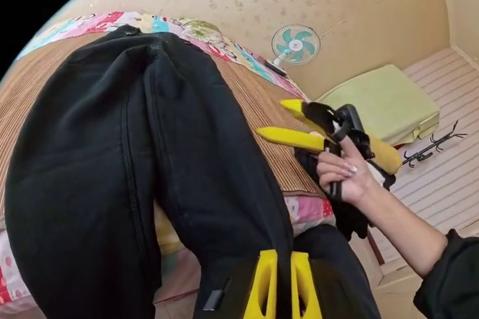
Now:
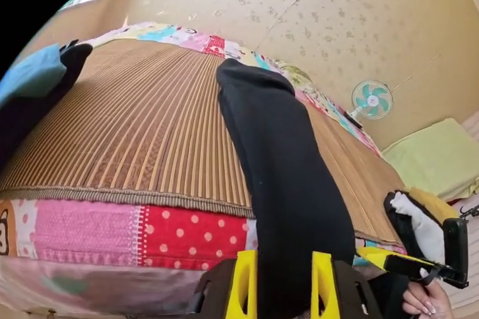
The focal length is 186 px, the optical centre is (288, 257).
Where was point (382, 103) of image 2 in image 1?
[307, 46]
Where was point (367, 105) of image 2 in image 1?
[289, 51]
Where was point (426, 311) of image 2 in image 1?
moved
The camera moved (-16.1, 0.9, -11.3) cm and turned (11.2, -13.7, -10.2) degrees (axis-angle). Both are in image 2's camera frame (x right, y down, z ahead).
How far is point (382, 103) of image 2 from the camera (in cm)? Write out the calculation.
Same point in image 1: (307, 46)
Lens distortion: too large to triangulate
Depth: about 101.6 cm
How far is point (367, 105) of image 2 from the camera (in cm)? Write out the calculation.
Same point in image 1: (289, 51)
Lens distortion: too large to triangulate
Depth: about 108.2 cm
